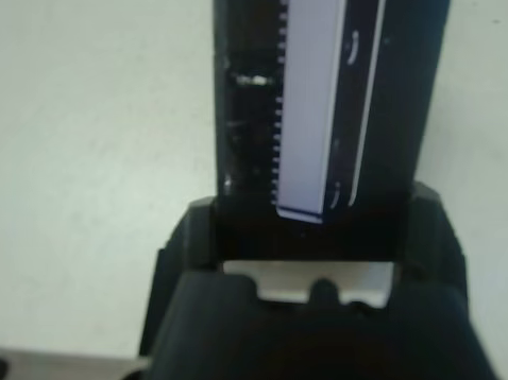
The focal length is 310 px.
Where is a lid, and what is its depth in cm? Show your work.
Location: (328, 95)
Endpoints: (216, 106), (428, 106)
Span in pixels = 428 - 216 = 212 px
Actual span ~ 6.0 cm
Depth = focal length * actual span / span in pixels = 310 * 6.0 / 212 = 8.8 cm
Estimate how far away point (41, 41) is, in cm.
13.8
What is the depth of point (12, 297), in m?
0.11
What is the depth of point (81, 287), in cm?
11.5
